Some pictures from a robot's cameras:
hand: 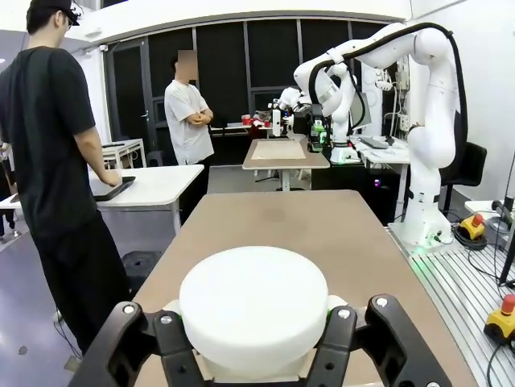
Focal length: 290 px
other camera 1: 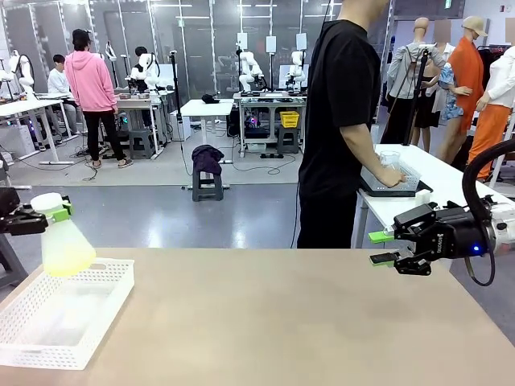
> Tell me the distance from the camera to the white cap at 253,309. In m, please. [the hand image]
About 0.09 metres.
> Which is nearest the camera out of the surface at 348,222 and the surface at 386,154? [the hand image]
The surface at 348,222 is closer.
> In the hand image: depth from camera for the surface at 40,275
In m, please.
2.06 metres, roughly.
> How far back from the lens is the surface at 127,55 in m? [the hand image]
I'd estimate 4.41 metres.
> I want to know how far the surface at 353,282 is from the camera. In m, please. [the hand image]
It's roughly 0.56 metres from the lens.
